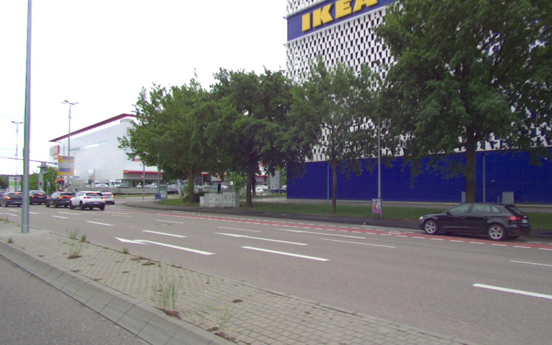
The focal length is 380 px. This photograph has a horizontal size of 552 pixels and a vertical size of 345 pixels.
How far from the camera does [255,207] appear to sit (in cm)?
3742

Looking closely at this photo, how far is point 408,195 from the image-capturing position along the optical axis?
126ft

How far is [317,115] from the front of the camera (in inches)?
1022

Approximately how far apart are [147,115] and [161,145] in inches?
153

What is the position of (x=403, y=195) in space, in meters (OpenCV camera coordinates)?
(13.39, 2.33, 38.90)

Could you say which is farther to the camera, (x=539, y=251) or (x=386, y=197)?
(x=386, y=197)

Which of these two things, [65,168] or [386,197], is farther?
[65,168]

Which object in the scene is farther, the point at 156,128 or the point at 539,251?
the point at 156,128

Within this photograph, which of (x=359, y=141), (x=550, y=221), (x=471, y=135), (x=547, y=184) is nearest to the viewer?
(x=550, y=221)

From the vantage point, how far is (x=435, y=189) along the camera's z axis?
1432 inches

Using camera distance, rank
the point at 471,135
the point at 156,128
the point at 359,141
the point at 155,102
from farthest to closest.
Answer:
the point at 156,128 → the point at 155,102 → the point at 359,141 → the point at 471,135

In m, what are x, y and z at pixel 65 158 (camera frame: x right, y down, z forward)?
(-30.06, -1.96, 56.49)

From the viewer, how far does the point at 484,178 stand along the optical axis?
26540mm

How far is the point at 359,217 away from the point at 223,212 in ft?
40.1

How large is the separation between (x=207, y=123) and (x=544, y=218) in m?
25.9

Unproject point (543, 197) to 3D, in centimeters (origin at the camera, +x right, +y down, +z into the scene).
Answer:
(2209, 198, 2969)

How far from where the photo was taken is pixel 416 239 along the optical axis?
1358 cm

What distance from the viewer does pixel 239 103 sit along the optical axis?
33758 millimetres

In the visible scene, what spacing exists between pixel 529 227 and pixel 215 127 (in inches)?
904

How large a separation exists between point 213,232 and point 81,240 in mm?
4973

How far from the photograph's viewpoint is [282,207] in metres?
35.5

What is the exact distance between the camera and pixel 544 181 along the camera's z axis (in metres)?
29.7

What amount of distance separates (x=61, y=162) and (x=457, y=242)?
57.0 metres
